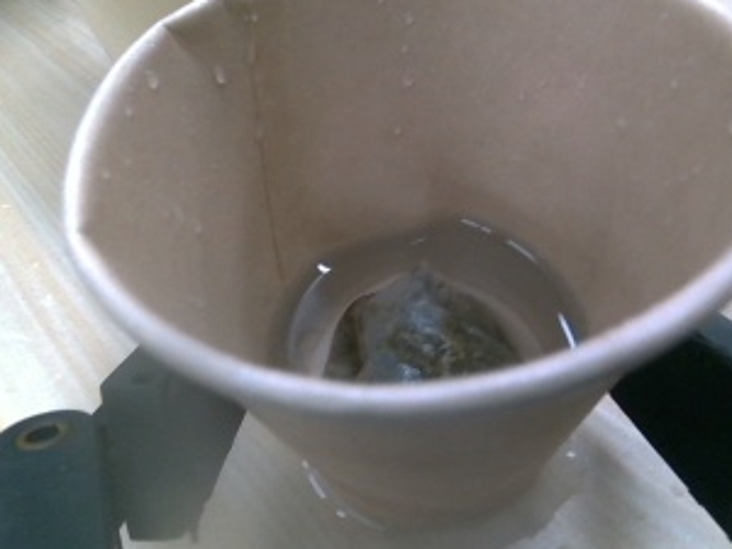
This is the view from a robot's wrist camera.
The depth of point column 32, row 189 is 18.8 centimeters.
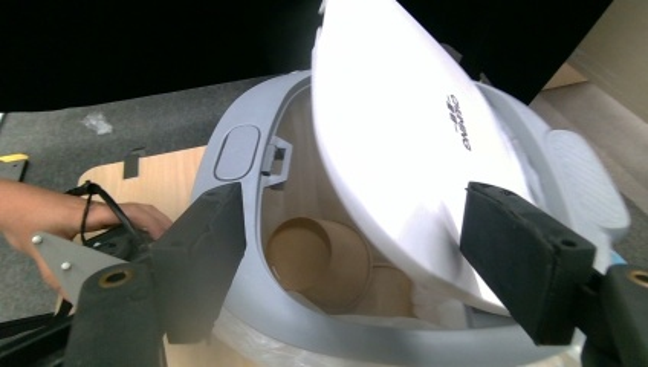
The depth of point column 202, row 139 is 144.6 centimeters.
